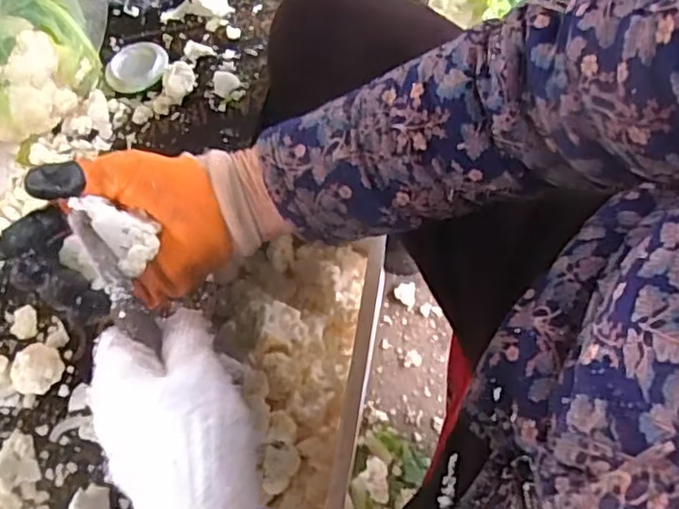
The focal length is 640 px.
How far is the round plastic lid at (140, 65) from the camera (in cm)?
64.4
